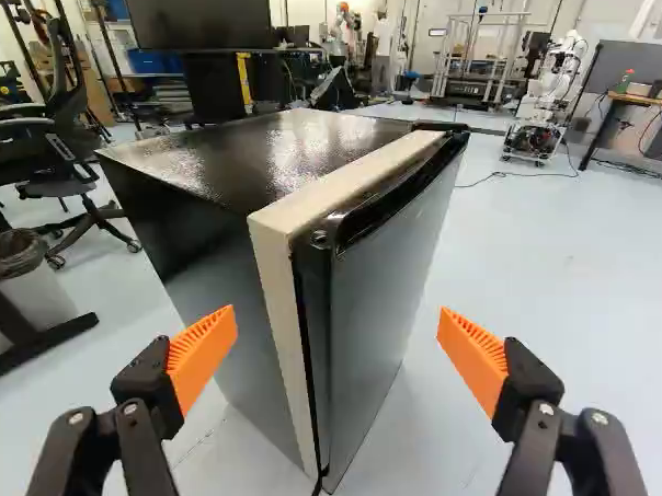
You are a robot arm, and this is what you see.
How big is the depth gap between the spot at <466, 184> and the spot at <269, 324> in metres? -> 2.00 m
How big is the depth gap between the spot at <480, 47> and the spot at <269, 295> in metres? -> 5.27 m
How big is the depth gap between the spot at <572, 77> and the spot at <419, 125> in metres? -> 1.72 m
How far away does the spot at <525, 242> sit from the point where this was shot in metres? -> 1.58 m
